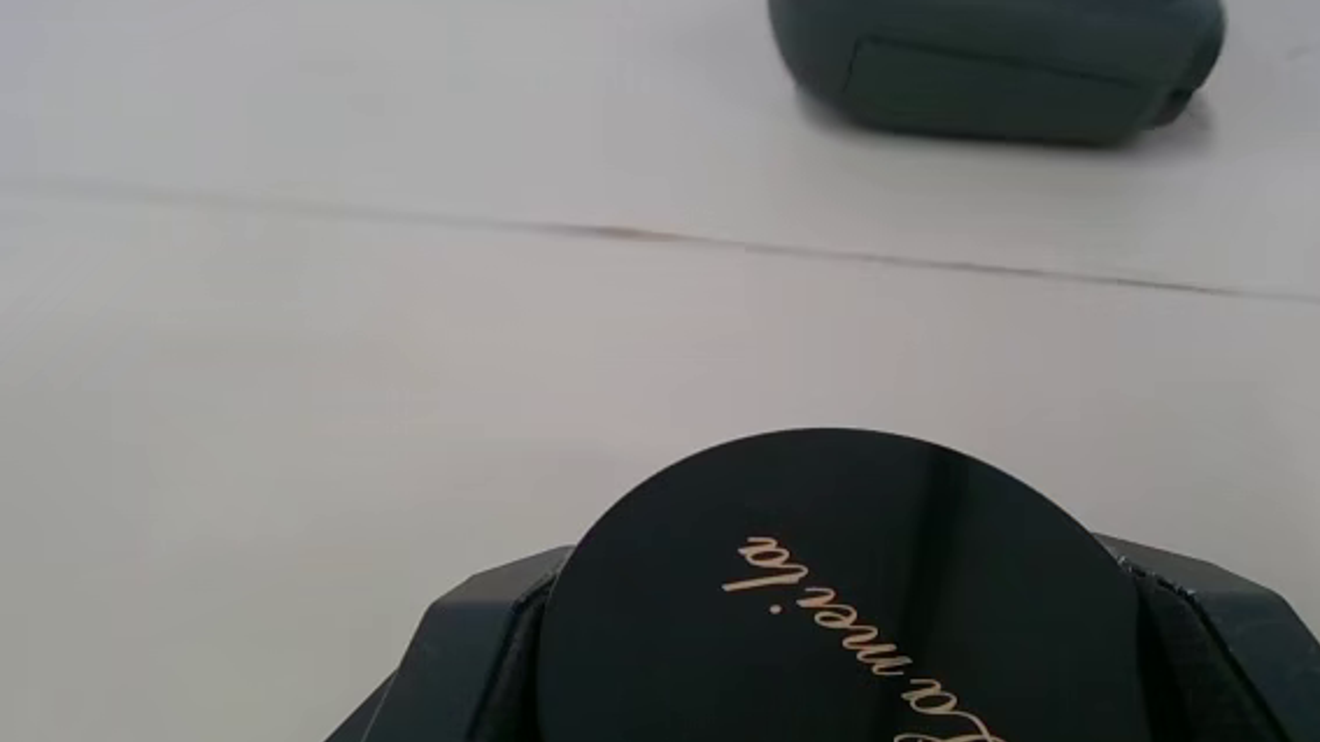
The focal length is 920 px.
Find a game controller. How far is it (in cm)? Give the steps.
Location: (1037, 43)
Edges: (778, 44), (1221, 44)
Size in the image = 1221 - 778 = 443 px
True size: about 9.5 cm
Distance = focal length * true size / size in the image = 920 * 9.5 / 443 = 19.7 cm
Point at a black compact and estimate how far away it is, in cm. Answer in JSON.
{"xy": [846, 724], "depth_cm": 6.8}
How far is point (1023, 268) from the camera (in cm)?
18.7
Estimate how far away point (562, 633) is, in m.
0.071
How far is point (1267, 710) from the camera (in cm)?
6.2
